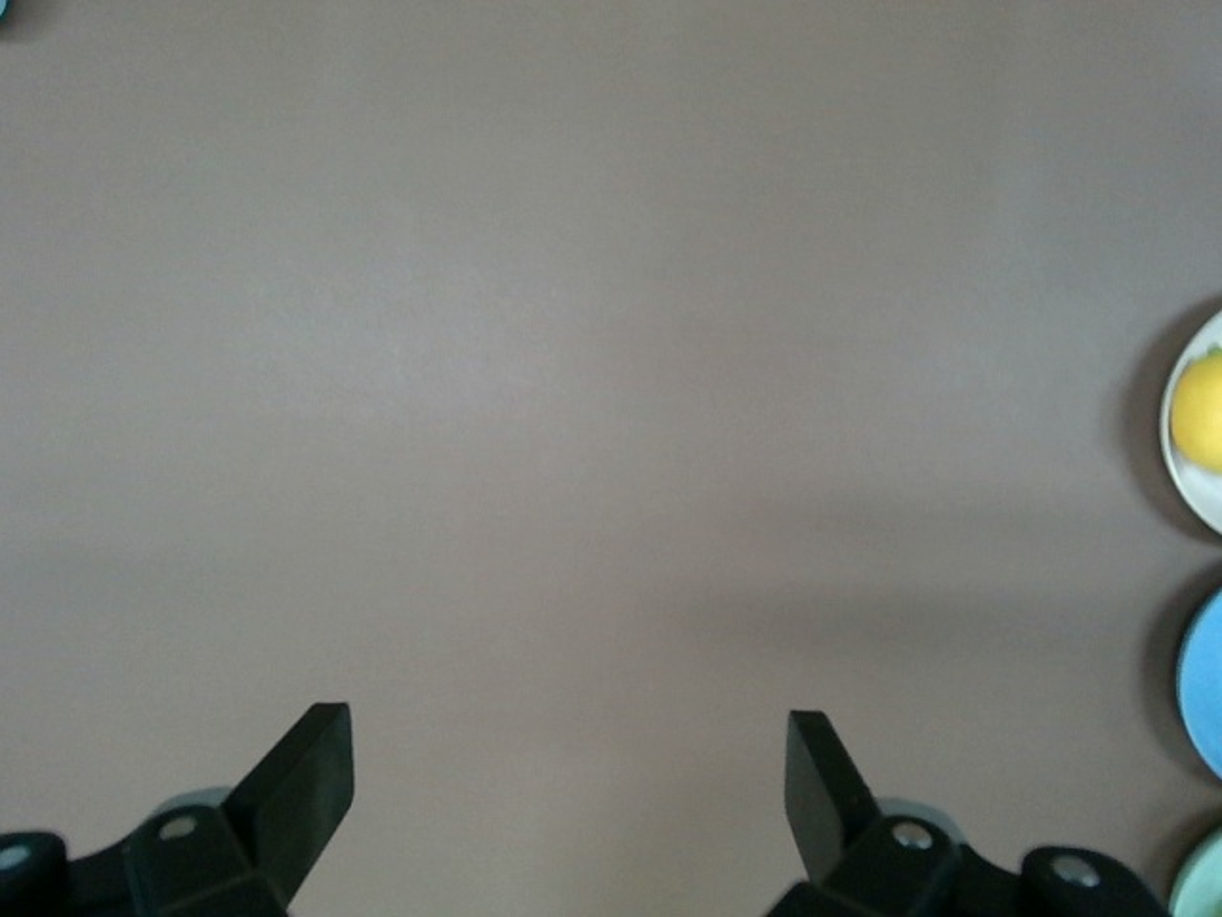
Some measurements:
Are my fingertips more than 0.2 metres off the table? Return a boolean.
true

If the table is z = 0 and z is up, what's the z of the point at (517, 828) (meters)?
0.000 metres

